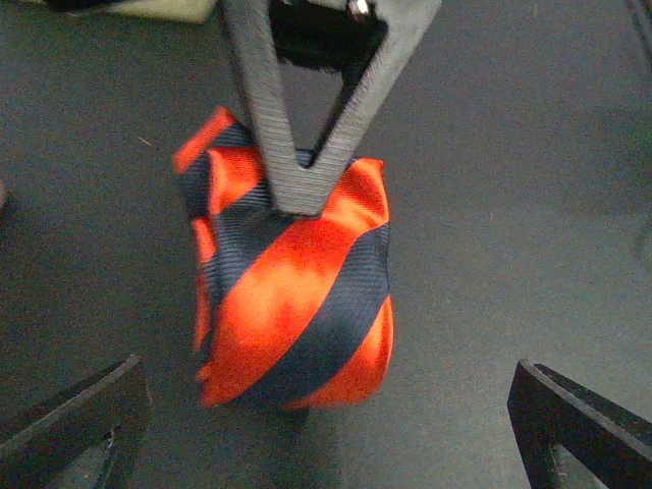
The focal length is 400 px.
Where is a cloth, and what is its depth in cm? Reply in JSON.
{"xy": [295, 326], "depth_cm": 10.7}
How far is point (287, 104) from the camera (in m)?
0.288
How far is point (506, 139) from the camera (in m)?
0.280
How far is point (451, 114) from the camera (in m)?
0.292
